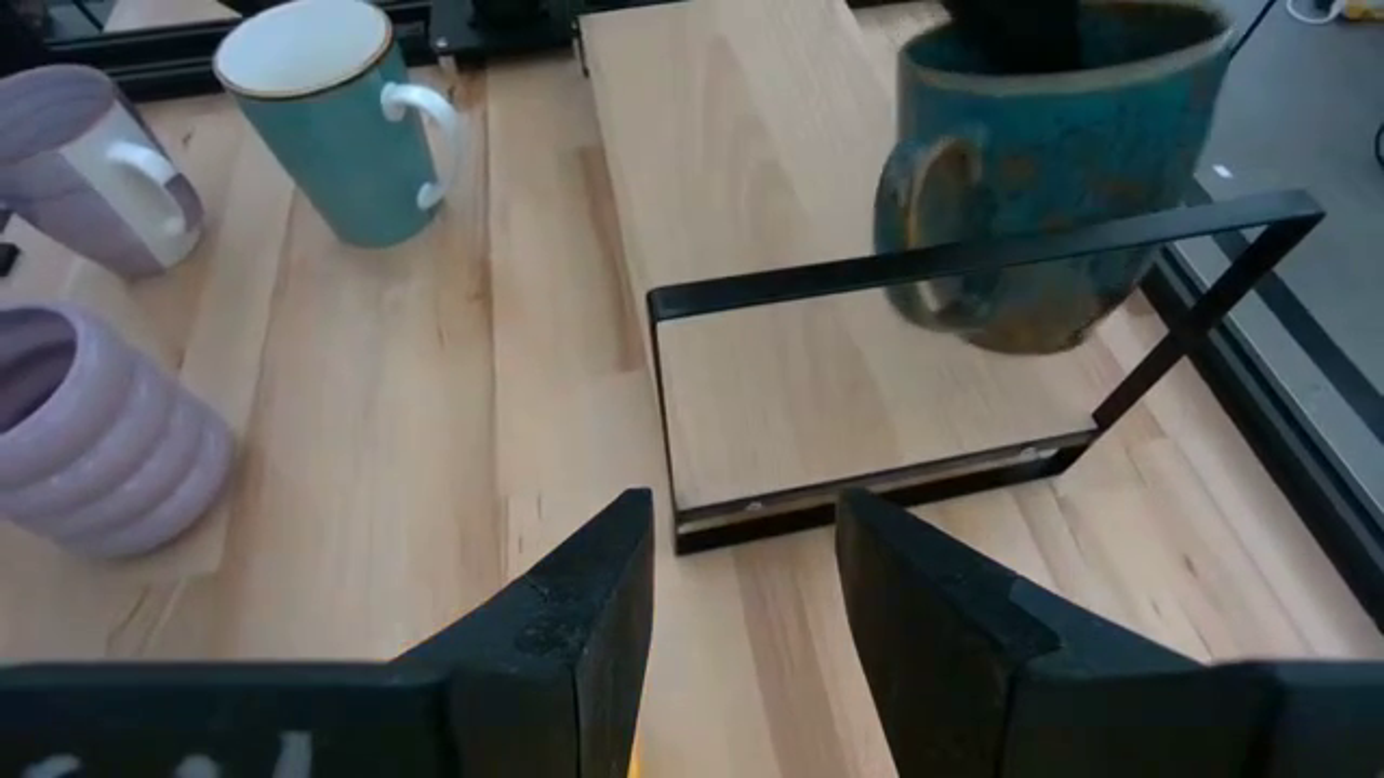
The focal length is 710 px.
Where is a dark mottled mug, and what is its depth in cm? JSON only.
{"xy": [1060, 150], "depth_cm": 20.5}
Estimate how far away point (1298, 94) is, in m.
1.847
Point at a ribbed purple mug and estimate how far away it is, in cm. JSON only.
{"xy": [117, 450], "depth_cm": 29.9}
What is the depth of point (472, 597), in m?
0.334
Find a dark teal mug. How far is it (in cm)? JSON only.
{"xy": [310, 61], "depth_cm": 37.3}
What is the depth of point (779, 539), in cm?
34.5
